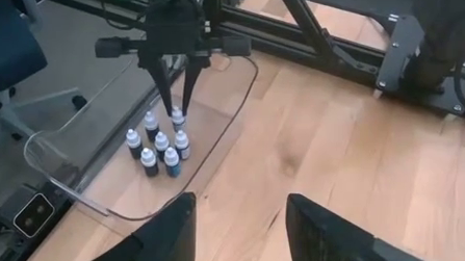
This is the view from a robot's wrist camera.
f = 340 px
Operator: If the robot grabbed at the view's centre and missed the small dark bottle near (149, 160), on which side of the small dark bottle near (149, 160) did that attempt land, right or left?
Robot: right
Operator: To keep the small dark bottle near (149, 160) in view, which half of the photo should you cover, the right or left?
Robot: right
